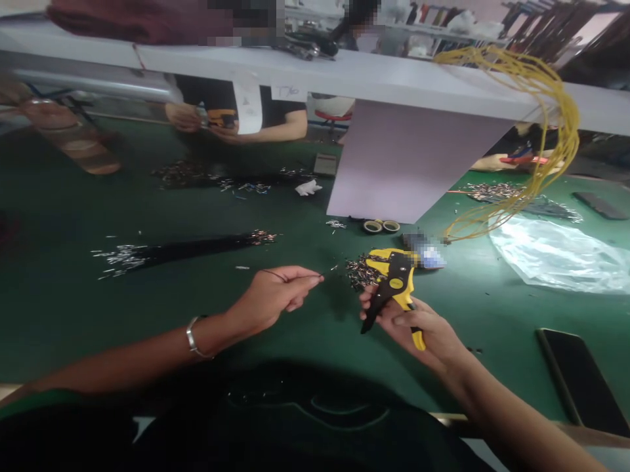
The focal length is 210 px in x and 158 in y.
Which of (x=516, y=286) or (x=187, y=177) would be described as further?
(x=187, y=177)

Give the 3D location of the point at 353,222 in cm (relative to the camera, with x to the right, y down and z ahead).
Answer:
(9.8, -4.5, 52.1)

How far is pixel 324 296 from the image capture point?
0.383 metres

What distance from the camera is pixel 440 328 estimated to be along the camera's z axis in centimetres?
24.5

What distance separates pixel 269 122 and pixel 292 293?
751 mm

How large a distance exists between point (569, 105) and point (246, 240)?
50.7cm

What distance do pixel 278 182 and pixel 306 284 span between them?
45.9 centimetres

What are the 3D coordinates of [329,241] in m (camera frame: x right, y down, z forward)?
(0.033, 0.017, 0.479)

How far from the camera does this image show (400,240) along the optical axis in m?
0.499

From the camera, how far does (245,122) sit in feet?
0.745

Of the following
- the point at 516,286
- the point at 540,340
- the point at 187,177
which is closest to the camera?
the point at 540,340

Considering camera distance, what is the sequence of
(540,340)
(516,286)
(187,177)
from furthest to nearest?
1. (187,177)
2. (516,286)
3. (540,340)

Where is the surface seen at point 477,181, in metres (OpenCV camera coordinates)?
(0.577, -0.256, 0.720)

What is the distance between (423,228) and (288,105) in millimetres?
742

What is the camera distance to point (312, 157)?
0.723 m

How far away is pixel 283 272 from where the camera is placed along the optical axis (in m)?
0.277

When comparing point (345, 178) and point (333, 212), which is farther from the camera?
point (333, 212)

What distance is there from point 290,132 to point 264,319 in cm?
77.0

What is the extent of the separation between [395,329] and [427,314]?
2.53 inches

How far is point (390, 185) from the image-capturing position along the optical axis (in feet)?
1.392

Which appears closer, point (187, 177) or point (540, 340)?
point (540, 340)

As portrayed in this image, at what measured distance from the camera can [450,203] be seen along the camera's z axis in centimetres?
62.9

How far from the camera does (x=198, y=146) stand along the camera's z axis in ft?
2.273
